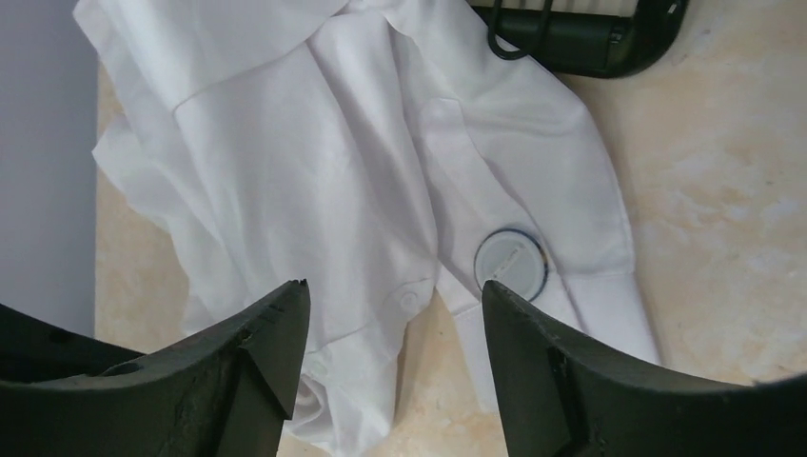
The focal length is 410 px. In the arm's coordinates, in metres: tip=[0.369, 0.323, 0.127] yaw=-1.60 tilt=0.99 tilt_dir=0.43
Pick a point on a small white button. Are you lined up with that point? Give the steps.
Small white button: at (511, 262)
Going straight down, the gripper lands at: (496, 264)
Error right in the image ≈ 0.009 m
Error up in the image ≈ 0.002 m
Image right, in the arm's axes = (cos(yaw), sin(yaw)) = (cos(-1.60), sin(-1.60)) = (-0.029, -1.000)
Image up, in the arm's axes = (-sin(yaw), cos(yaw)) = (1.000, -0.029)
Move = error right × image right + error up × image up = 0.009 × (-0.029, -1.000) + 0.002 × (1.000, -0.029) = (0.002, -0.009) m
Goal = tip + move = (0.369, 0.323) + (0.002, -0.009) = (0.371, 0.314) m
Distance to move = √(0.002² + (-0.009)²) = 0.009 m
Lined up (within 0.02 m)? 0.009 < 0.02, so yes
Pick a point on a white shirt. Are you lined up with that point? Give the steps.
White shirt: at (334, 143)
Going straight down, the gripper lands at: (496, 264)
Error right in the image ≈ -0.078 m
Error up in the image ≈ 0.069 m
Image right, in the arm's axes = (cos(yaw), sin(yaw)) = (cos(-1.60), sin(-1.60)) = (-0.029, -1.000)
Image up, in the arm's axes = (-sin(yaw), cos(yaw)) = (1.000, -0.029)
Move = error right × image right + error up × image up = -0.078 × (-0.029, -1.000) + 0.069 × (1.000, -0.029) = (0.071, 0.076) m
Goal = tip + move = (0.369, 0.323) + (0.071, 0.076) = (0.440, 0.399) m
Distance to move = √(0.071² + 0.076²) = 0.104 m
Lined up (within 0.02 m)? 0.104 ≥ 0.02, so no
